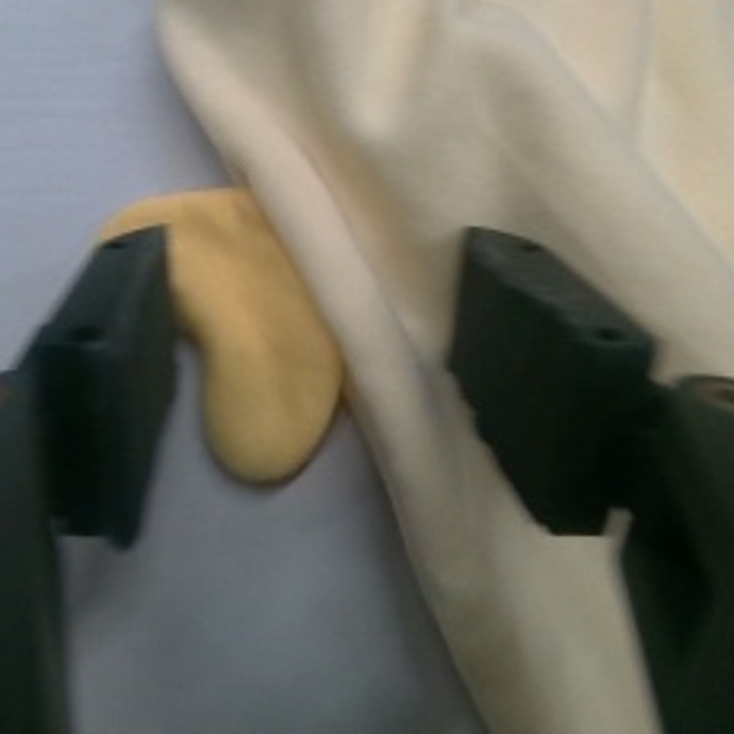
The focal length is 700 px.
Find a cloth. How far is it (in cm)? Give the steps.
Location: (247, 311)
Opposite edges: (171, 196), (305, 457)
Span in pixels = √((305 - 171)² + (457 - 196)²) = 293 px
Physical span ≈ 4.4 cm
Depth = focal length · physical span / span in pixels = 700 · 4.4 / 293 = 10.5 cm
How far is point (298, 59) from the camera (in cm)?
10.1
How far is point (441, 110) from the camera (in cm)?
9.8
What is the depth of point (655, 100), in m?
0.118
